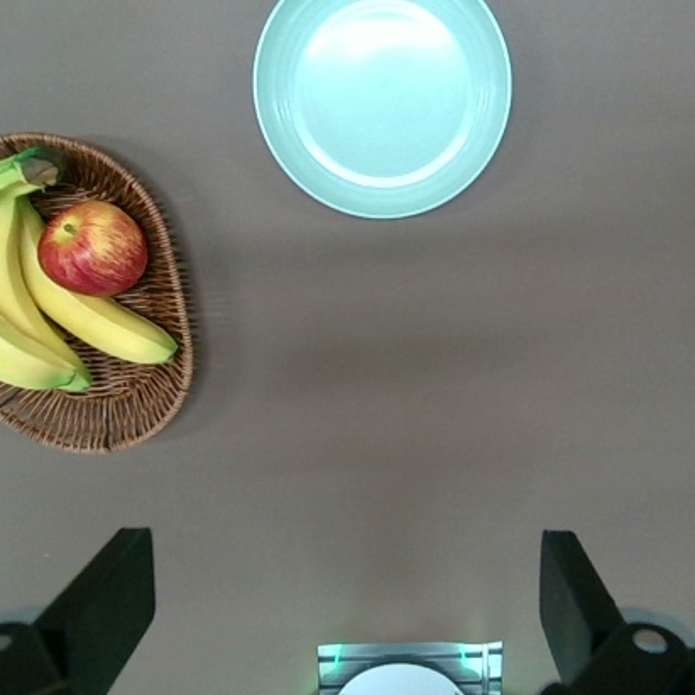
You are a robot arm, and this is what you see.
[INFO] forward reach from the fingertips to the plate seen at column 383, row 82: 37 centimeters.
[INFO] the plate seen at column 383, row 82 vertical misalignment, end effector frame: 20 centimeters up.
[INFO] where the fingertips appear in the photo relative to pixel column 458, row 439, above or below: Below.
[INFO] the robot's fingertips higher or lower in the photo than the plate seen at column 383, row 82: Lower.
